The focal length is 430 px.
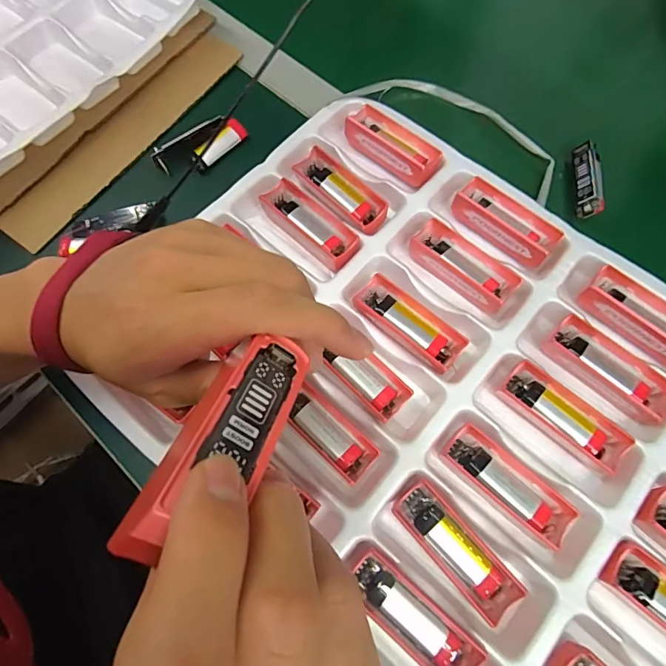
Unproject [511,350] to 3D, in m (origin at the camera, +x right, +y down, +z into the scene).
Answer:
(0.119, 0.012, 0.288)

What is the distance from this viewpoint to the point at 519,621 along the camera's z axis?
0.252 meters

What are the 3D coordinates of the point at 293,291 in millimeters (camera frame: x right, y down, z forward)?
(-15, -15, 160)

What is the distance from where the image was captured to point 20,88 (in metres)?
0.385

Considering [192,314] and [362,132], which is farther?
[362,132]

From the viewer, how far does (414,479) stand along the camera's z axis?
0.263m

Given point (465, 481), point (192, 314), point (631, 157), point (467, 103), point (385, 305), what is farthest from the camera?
point (631, 157)

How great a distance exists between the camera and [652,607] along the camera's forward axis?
0.781 ft

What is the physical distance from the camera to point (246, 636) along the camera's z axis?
0.276 ft

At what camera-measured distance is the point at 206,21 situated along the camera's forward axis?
0.415 metres

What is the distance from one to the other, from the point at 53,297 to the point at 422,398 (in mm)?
222

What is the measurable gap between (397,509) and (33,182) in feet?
1.253

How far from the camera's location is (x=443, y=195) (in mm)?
338

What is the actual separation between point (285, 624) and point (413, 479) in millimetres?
189

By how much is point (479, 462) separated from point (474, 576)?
6.2cm

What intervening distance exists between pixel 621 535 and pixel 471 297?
0.167 metres

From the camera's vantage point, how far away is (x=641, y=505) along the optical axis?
0.844 feet

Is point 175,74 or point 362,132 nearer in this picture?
point 362,132

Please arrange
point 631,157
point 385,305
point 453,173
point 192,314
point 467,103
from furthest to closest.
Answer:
point 631,157, point 467,103, point 453,173, point 385,305, point 192,314

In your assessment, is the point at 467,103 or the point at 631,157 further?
the point at 631,157

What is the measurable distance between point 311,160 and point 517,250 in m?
0.172

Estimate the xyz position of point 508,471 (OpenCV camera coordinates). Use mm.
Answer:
(107, 85, 266)

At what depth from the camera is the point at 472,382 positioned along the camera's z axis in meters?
0.281
